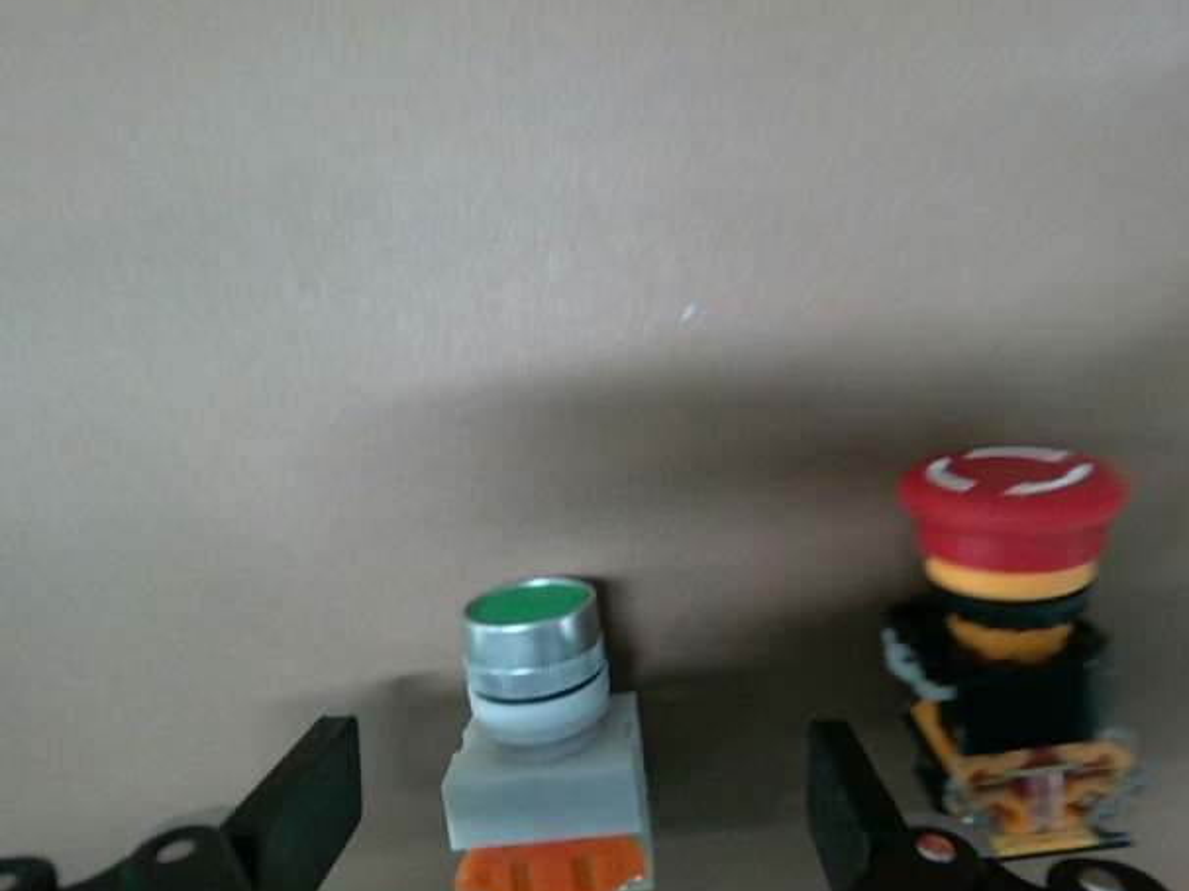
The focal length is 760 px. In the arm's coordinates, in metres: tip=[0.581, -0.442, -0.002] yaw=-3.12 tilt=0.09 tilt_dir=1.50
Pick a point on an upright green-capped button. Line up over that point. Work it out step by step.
Upright green-capped button: at (530, 725)
Where the gripper would land: (586, 735)
Gap right in the image ≈ -0.010 m
Gap up in the image ≈ 0.013 m
Image right, in the arm's axes = (cos(yaw), sin(yaw)) = (cos(-3.12), sin(-3.12)) = (-1.000, -0.022)
Image up, in the arm's axes = (-sin(yaw), cos(yaw)) = (0.022, -1.000)
Move = gap right × image right + gap up × image up = -0.010 × (-1.000, -0.022) + 0.013 × (0.022, -1.000) = (0.010, -0.013) m
New position = tip + move = (0.581, -0.442) + (0.010, -0.013) = (0.591, -0.455) m
Distance to move = √(0.010² + (-0.013)²) = 0.016 m
Lined up to begin with (within 0.02 m)? 0.016 < 0.02, so yes
